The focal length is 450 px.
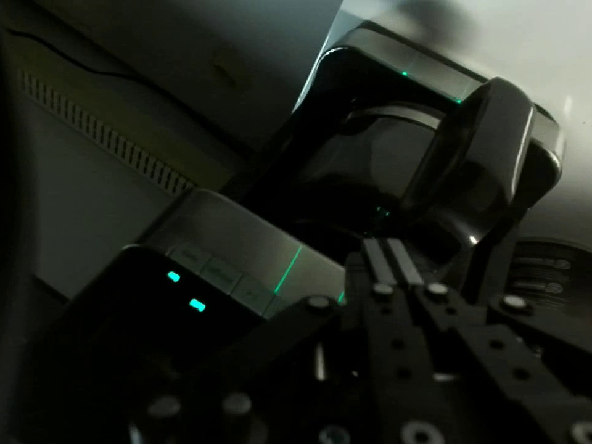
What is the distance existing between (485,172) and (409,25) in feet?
0.68

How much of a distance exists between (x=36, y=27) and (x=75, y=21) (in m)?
0.06

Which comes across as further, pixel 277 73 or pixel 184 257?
pixel 277 73

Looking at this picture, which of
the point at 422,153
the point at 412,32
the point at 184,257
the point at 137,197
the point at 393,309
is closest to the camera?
the point at 393,309

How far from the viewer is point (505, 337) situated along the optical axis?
0.10 meters

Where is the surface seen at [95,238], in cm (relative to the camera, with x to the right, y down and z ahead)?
(-27.9, 2.3, 63.3)

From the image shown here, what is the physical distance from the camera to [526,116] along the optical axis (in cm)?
22.8

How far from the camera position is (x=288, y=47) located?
59.1 centimetres

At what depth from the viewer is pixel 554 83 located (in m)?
0.33

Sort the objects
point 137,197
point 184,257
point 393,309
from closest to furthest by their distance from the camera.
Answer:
point 393,309 < point 184,257 < point 137,197

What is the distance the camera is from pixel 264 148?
339mm

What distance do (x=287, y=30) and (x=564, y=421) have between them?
22.75 inches

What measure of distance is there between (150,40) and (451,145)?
23.36 inches

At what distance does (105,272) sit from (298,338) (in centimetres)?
12.4

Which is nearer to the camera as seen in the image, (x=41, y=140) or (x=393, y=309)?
(x=393, y=309)

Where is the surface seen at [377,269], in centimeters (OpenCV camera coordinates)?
(2.6, 1.5, 14.8)

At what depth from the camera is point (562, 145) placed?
0.32m

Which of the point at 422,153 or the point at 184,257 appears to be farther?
the point at 422,153

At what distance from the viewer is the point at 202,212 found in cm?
21.6

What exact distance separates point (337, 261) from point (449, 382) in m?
0.15

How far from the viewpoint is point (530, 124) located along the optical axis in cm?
22.9

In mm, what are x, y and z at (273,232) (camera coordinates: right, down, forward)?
(-11, 5, 215)

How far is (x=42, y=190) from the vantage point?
2.135 ft
